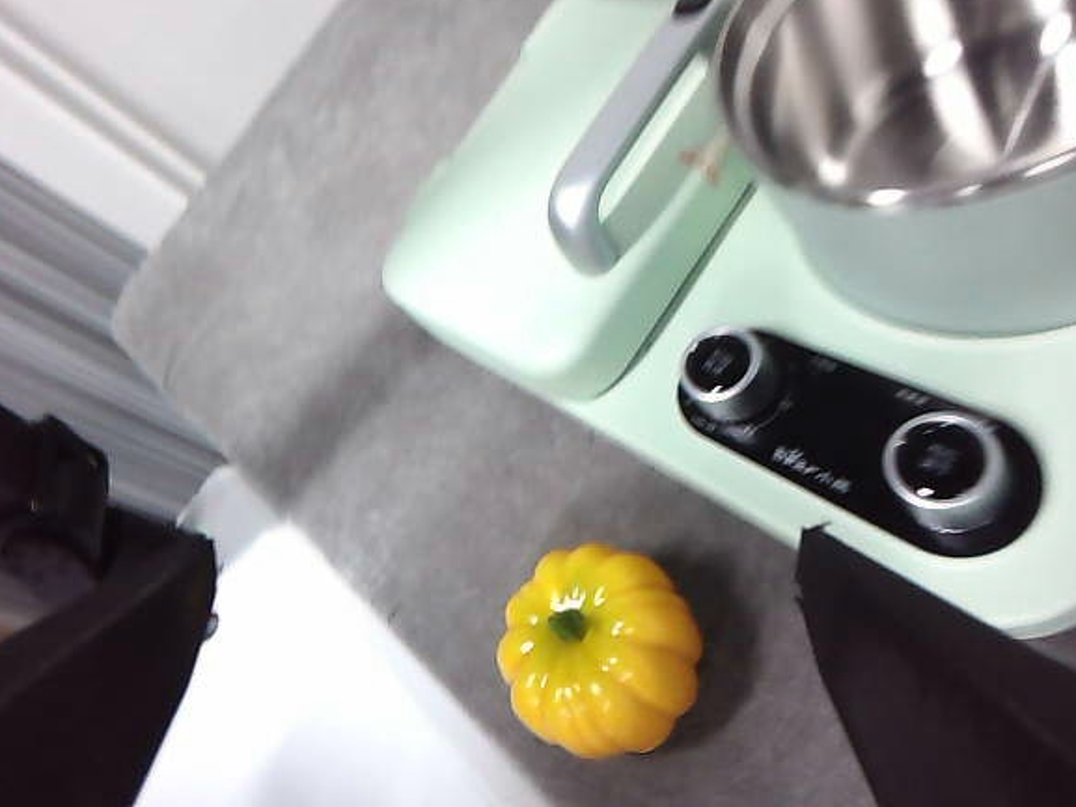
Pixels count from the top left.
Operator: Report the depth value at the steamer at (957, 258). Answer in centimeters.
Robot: 25.0 centimeters
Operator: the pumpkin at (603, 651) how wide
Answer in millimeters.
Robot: 78 millimeters
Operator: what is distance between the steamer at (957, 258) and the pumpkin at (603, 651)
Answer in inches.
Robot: 7.2 inches
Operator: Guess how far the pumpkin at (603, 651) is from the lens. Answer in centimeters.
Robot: 31.8 centimeters
